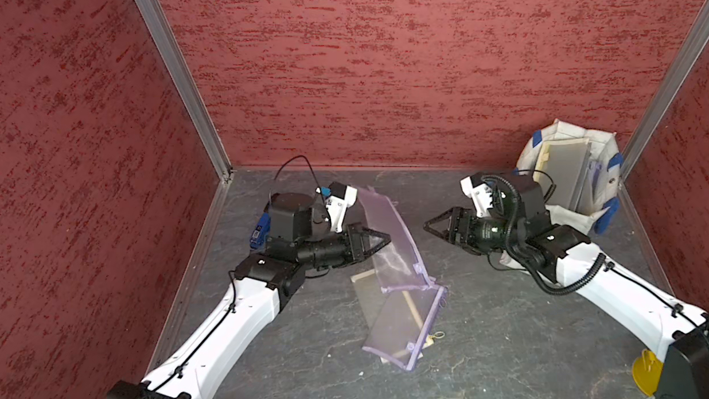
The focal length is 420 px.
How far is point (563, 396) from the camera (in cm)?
83.7
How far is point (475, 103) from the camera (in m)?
1.081
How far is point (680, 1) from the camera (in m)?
0.889
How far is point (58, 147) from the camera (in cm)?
67.0
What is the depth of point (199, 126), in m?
1.108
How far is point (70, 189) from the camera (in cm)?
69.6
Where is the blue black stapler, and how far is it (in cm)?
(261, 232), 104.6 cm
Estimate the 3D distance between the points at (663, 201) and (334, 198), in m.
0.876
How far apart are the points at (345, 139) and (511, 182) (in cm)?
66.4
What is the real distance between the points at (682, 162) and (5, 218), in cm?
131.1
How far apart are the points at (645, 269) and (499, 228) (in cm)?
54.3
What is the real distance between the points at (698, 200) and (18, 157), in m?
1.287
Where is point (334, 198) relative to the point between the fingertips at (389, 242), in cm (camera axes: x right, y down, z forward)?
-9.3, -8.0, -4.9
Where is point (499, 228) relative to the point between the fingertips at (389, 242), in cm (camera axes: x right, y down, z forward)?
19.2, -2.8, -5.1
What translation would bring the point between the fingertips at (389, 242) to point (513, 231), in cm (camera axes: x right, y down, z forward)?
20.1, -2.6, -11.3
